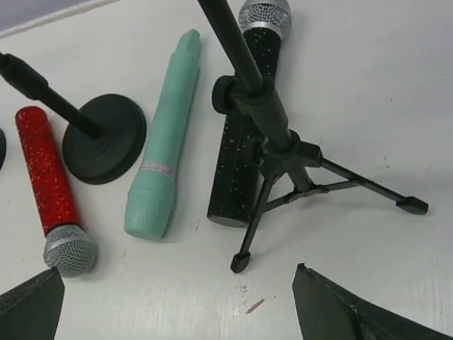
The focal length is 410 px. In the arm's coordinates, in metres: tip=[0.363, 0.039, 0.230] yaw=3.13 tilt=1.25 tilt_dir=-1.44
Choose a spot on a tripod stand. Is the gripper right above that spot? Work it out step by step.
Tripod stand: pixel (282, 154)
Where the gripper would land: (294, 329)
Offset right in the image ≈ 0.022 m (measured in the arm's xy plane; from this camera angle, the point appears left of the landing spot)
Offset up in the image ≈ 0.105 m
Image right, in the arm's axes = (cos(yaw), sin(yaw)) = (cos(3.13), sin(3.13)) = (-1.000, 0.012)
Image up, in the arm's axes = (-sin(yaw), cos(yaw)) = (-0.012, -1.000)
Move = offset right × image right + offset up × image up = 0.022 × (-1.000, 0.012) + 0.105 × (-0.012, -1.000) = (-0.023, -0.105) m
New position = tip + move = (0.363, 0.039) + (-0.023, -0.105) = (0.340, -0.066) m
Distance to move = √((-0.023)² + (-0.105)²) = 0.107 m
Lined up (within 0.02 m)? 0.107 ≥ 0.02, so no
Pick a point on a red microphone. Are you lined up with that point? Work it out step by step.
Red microphone: pixel (70, 251)
Where the gripper would land: (294, 329)
Offset right in the image ≈ -0.201 m
Offset up in the image ≈ 0.081 m
Image right, in the arm's axes = (cos(yaw), sin(yaw)) = (cos(3.13), sin(3.13)) = (-1.000, 0.012)
Image up, in the arm's axes = (-sin(yaw), cos(yaw)) = (-0.012, -1.000)
Move = offset right × image right + offset up × image up = -0.201 × (-1.000, 0.012) + 0.081 × (-0.012, -1.000) = (0.200, -0.083) m
New position = tip + move = (0.363, 0.039) + (0.200, -0.083) = (0.563, -0.044) m
Distance to move = √(0.200² + (-0.083)²) = 0.217 m
Lined up (within 0.02 m)? 0.217 ≥ 0.02, so no
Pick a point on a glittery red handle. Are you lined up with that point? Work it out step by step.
Glittery red handle: pixel (53, 195)
Where the gripper would land: (294, 329)
Offset right in the image ≈ -0.237 m
Offset up in the image ≈ 0.148 m
Image right, in the arm's axes = (cos(yaw), sin(yaw)) = (cos(3.13), sin(3.13)) = (-1.000, 0.012)
Image up, in the arm's axes = (-sin(yaw), cos(yaw)) = (-0.012, -1.000)
Move = offset right × image right + offset up × image up = -0.237 × (-1.000, 0.012) + 0.148 × (-0.012, -1.000) = (0.235, -0.151) m
New position = tip + move = (0.363, 0.039) + (0.235, -0.151) = (0.598, -0.112) m
Distance to move = √(0.235² + (-0.151)²) = 0.279 m
Lined up (within 0.02 m)? 0.279 ≥ 0.02, so no
